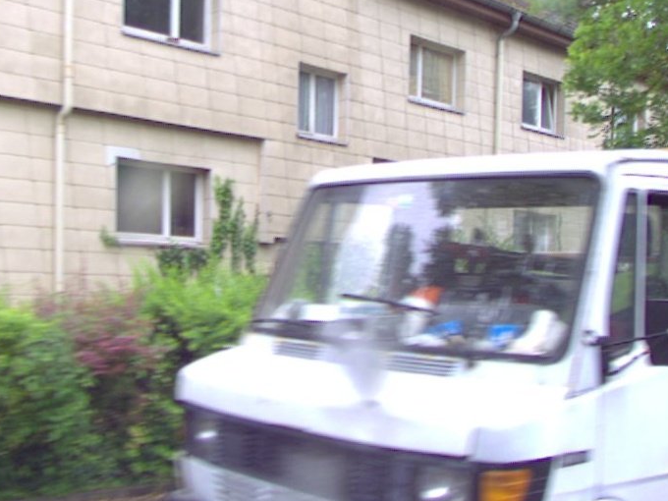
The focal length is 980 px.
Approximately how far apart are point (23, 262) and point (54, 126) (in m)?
1.69

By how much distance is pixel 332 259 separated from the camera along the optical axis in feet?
16.7

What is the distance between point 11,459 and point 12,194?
19.5ft

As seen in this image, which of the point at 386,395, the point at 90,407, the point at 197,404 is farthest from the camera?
the point at 90,407

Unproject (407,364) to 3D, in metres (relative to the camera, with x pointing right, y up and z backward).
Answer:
(0.28, -0.43, -3.84)

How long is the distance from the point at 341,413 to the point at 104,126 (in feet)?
31.8

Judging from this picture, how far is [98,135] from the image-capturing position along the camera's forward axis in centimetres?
1249

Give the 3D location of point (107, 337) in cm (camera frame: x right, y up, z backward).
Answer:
(-145, -54, -613)

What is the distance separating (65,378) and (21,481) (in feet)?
2.57

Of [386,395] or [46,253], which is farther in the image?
[46,253]

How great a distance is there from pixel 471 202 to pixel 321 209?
39.4 inches

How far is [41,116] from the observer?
38.9ft

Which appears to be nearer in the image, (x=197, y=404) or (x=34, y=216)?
(x=197, y=404)

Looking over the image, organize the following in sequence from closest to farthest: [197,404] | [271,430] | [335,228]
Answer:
[271,430] < [197,404] < [335,228]

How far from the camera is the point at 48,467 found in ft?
20.4

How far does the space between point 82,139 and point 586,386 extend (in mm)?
9813

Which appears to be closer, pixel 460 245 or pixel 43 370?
pixel 460 245

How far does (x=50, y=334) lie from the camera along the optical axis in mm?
6023

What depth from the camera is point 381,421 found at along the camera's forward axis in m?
3.49

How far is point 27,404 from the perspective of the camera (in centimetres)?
591

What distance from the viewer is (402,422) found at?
3.42m

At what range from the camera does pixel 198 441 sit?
4331 millimetres

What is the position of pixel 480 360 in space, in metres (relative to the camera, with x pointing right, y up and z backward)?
(0.53, -0.39, -3.65)
